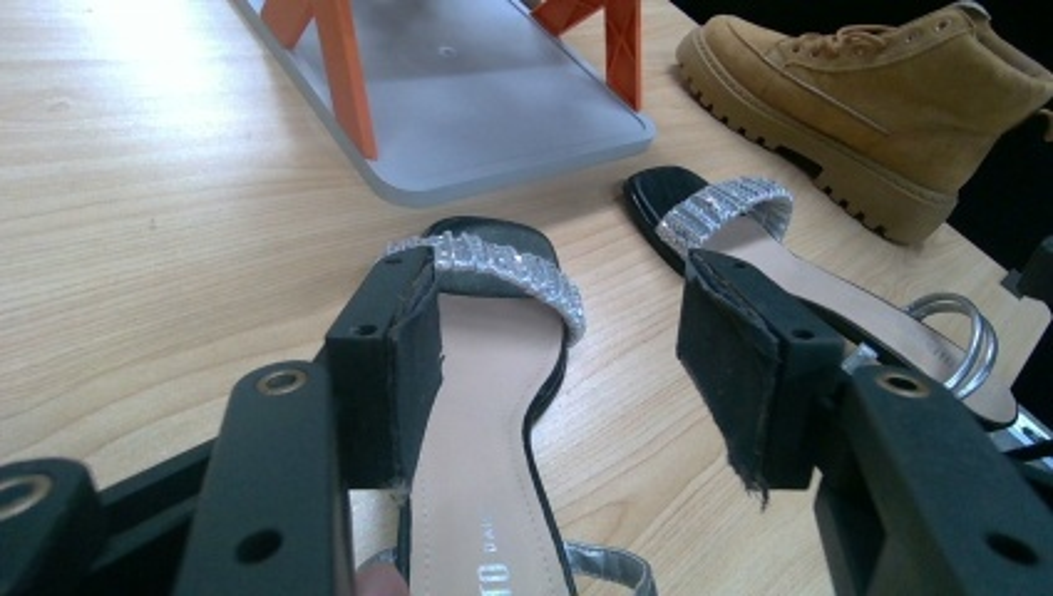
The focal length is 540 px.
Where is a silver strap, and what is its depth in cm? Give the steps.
Location: (465, 254)
Edge pixels: (424, 236), (582, 313)
Size in the image = sqrt((582 - 424)^2 + (313 - 236)^2) = 176 px
Actual size: about 7.9 cm
Depth = focal length * actual size / size in the image = 540 * 7.9 / 176 = 24.2 cm
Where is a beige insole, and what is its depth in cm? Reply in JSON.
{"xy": [480, 547], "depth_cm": 15.6}
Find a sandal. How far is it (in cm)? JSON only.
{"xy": [686, 212], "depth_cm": 32.5}
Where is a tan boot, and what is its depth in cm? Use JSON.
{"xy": [882, 103], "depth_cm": 41.3}
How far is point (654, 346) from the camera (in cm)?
29.2
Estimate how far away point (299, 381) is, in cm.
7.4
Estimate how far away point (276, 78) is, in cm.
32.9
